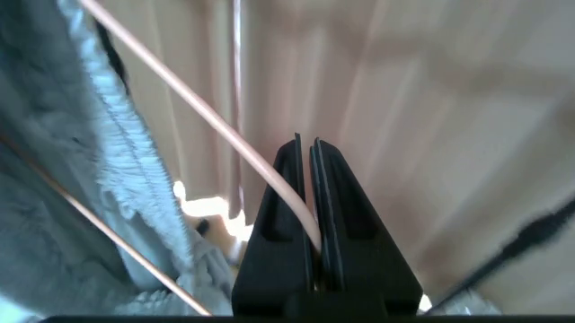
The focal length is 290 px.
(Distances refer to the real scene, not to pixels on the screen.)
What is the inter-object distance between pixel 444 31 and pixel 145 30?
63.3 cm

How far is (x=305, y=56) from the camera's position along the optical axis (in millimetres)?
621

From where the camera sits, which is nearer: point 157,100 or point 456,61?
point 456,61

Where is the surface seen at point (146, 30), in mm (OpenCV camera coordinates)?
(-323, -304, 669)

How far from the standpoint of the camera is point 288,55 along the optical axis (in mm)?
628

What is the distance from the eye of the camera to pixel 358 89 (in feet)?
2.127

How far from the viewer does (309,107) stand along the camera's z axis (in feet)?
2.349

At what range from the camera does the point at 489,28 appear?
50.4 cm

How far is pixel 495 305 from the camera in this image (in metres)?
0.738

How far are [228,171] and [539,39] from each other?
2.767 feet

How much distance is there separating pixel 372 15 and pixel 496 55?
23.9cm

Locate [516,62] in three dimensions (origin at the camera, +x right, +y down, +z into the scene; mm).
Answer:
(423, -183, 533)

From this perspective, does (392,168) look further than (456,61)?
Yes

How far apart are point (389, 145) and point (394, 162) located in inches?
2.52

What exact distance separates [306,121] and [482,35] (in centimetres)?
39.8

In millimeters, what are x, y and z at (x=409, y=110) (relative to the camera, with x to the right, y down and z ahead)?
(277, -114, 660)

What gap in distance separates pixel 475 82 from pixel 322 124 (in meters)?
0.337

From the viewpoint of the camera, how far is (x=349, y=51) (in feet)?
1.933

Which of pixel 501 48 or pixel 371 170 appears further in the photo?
pixel 371 170

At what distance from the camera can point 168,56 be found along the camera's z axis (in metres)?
0.700

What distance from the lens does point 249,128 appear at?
32.03 inches
